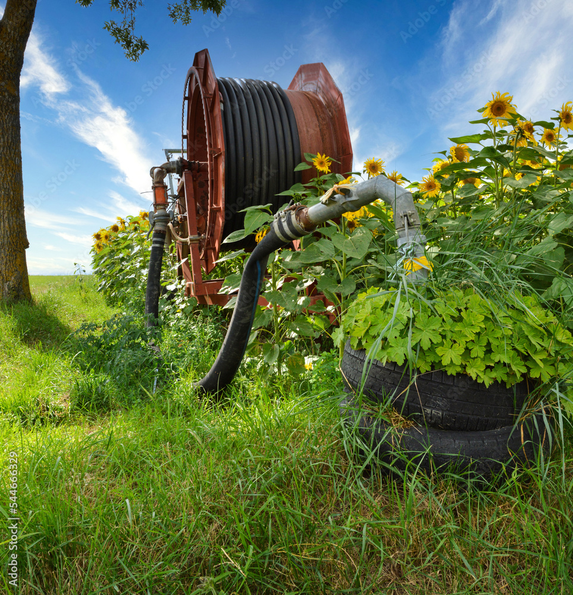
1. Give me the range from the camera to the black car tire @ 447,444. (Unit: feet) Number only.
5.2
2. depth of the spot at 12,180
(Unit: feet) Number only.
16.6
3. Estimate how far from the lens the black coiled hose @ 256,147 is. (Unit: feet) Number only.
12.3
